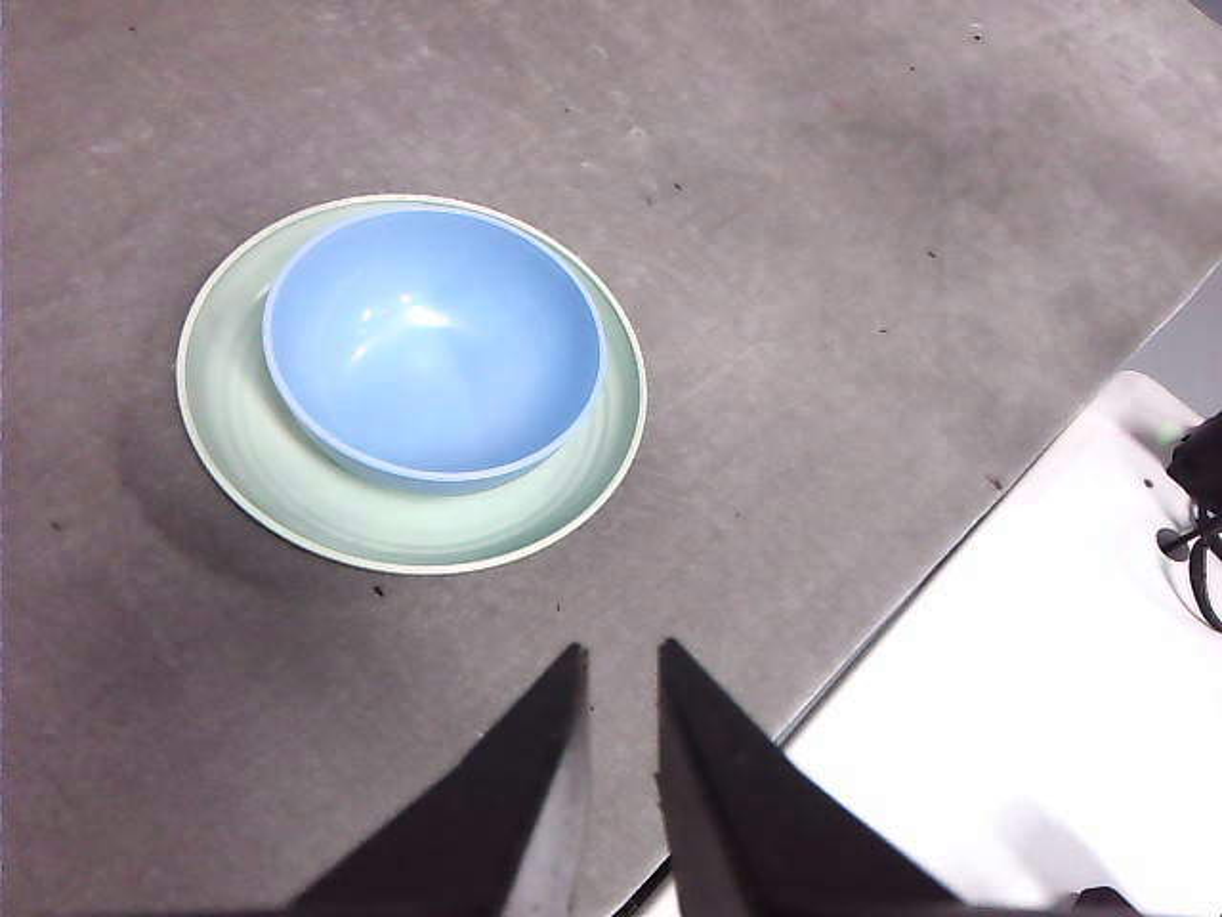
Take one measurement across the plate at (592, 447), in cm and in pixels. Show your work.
Real size ≈ 20.1 cm
Edges: (176, 384), (644, 384)
Size in pixels = 644 - 176 = 468 px
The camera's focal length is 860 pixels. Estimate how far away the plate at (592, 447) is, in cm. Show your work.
Distance = focal length * real size / size in pixels = 860 * 20.1 / 468 = 36.9 cm
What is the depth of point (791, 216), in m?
0.530
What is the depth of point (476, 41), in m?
0.538
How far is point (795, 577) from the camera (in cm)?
40.8
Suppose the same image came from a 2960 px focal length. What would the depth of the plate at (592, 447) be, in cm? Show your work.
Distance = focal length * real size / size in pixels = 2960 * 20.1 / 468 = 127.1 cm
